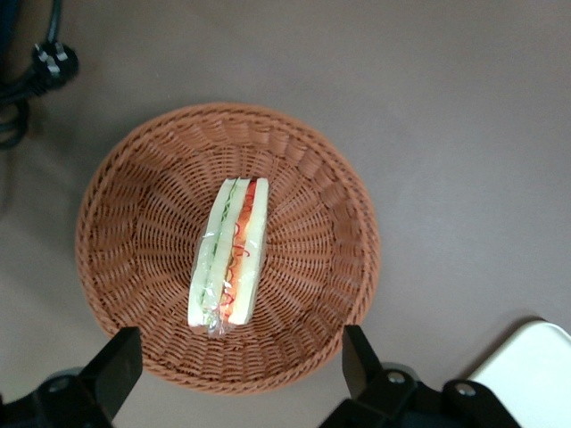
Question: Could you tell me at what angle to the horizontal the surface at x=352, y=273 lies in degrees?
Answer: 60°.

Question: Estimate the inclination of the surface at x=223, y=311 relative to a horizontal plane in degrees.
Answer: 15°.

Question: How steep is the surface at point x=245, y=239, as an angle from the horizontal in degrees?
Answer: 41°.

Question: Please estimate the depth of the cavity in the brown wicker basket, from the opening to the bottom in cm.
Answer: 4.4 cm.

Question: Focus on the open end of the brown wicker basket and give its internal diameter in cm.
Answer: 27.2 cm.

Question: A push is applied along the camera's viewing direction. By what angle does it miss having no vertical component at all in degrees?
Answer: 81°.

